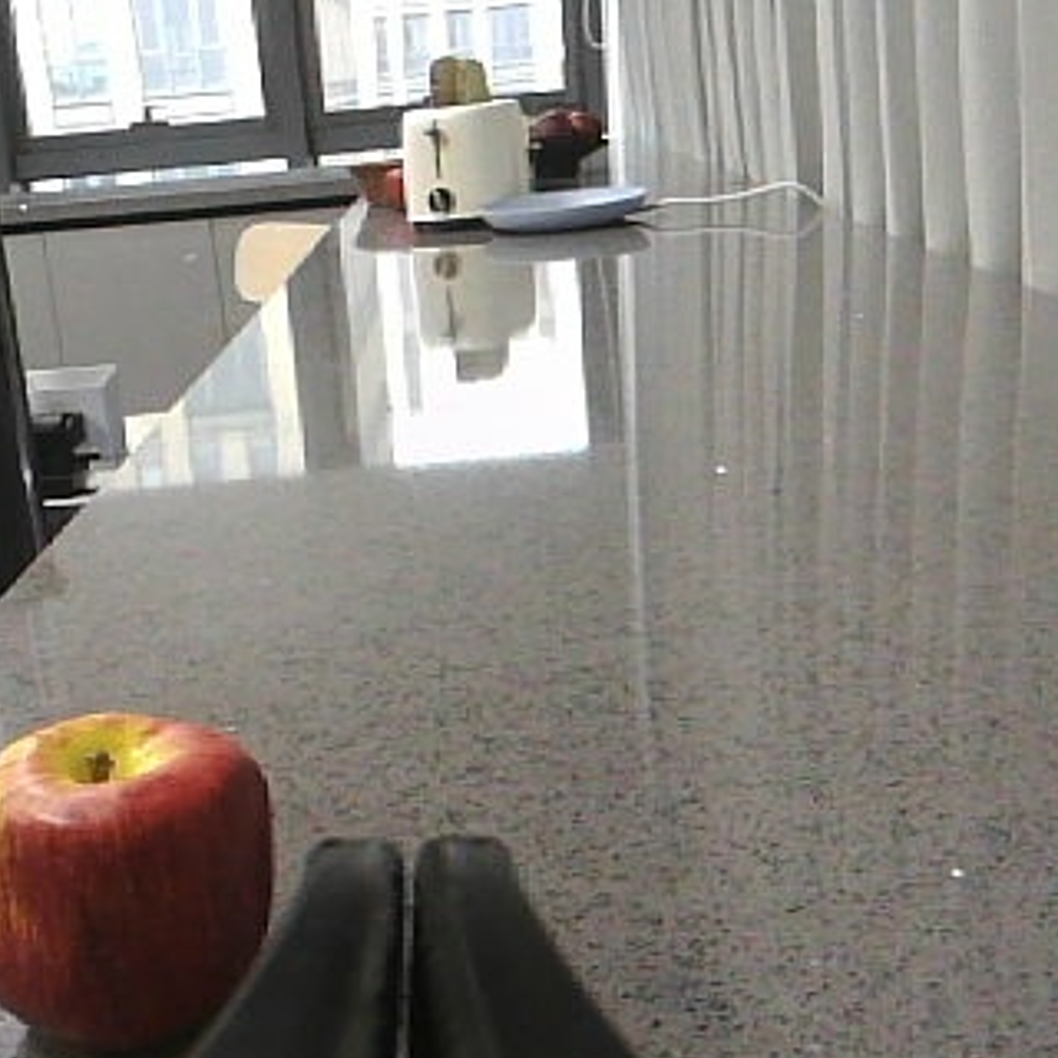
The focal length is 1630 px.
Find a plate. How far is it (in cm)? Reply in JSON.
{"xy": [563, 206], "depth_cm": 214.7}
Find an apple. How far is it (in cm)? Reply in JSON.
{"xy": [120, 874], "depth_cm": 34.1}
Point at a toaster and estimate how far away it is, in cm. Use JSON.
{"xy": [467, 153], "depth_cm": 226.3}
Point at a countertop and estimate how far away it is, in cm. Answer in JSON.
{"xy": [841, 798], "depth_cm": 45.9}
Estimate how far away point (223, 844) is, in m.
0.352
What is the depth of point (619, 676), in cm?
56.6
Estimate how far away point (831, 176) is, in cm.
202.3
